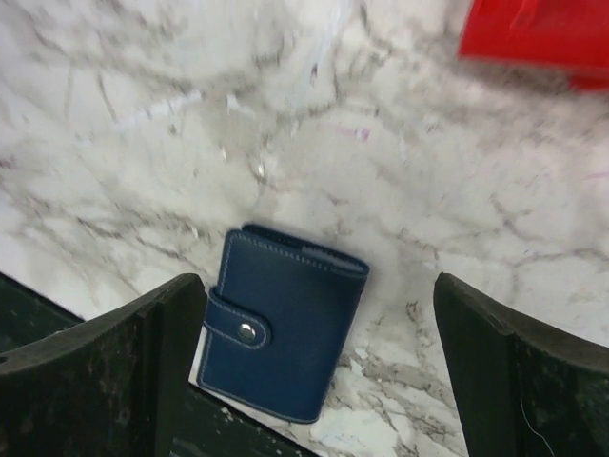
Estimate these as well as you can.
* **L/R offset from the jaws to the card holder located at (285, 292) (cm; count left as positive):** 2
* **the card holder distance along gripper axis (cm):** 3
